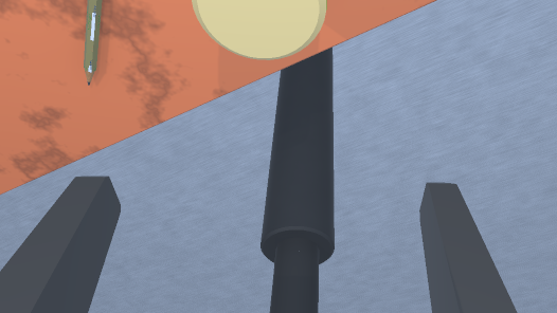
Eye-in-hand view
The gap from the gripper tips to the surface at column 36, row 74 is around 0.422m.
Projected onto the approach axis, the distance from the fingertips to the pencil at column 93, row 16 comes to 0.283m.
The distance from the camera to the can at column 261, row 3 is 0.267m.
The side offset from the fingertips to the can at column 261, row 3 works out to 0.026m to the left.
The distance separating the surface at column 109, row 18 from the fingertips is 0.357m.
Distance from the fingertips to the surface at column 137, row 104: 0.399m.
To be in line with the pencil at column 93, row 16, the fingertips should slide 0.172m to the left.
